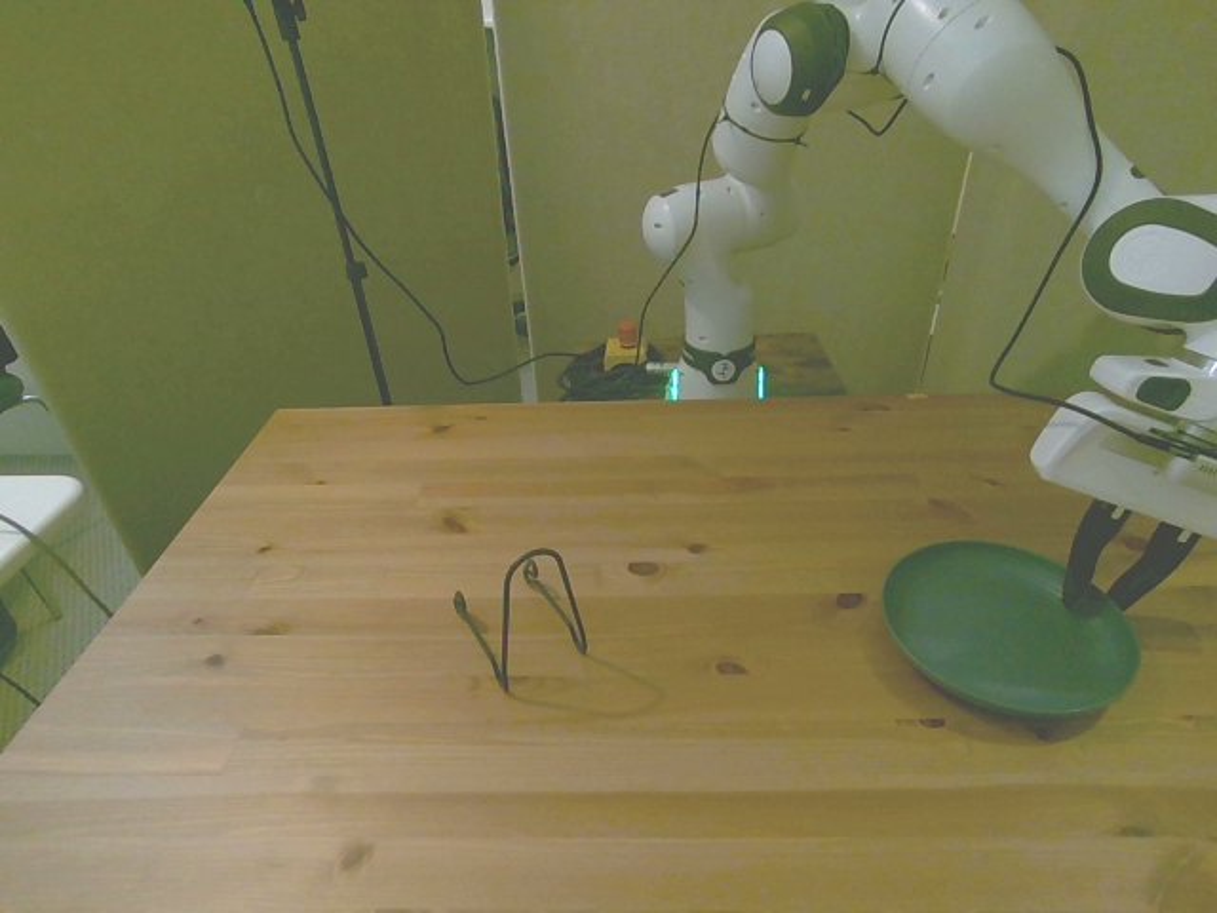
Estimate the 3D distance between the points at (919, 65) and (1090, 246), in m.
0.218
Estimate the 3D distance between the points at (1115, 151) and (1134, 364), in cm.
22.1
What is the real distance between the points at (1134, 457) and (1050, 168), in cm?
28.4
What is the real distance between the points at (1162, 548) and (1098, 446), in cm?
10.9
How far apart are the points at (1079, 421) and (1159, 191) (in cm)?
24.7
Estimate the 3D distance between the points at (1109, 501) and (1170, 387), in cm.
10.2
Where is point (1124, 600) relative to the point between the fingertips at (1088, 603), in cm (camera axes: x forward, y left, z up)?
-1.5, -2.0, 0.6
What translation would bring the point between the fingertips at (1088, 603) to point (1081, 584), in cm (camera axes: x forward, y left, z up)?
-1.5, 1.6, 1.9
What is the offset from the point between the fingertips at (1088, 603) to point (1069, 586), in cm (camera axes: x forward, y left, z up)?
-1.1, 2.3, 1.6
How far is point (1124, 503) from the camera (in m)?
0.571
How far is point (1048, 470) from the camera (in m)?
0.574
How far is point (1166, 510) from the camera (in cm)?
56.5
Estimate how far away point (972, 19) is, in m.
0.604
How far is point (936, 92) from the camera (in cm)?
63.4
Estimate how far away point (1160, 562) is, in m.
0.586
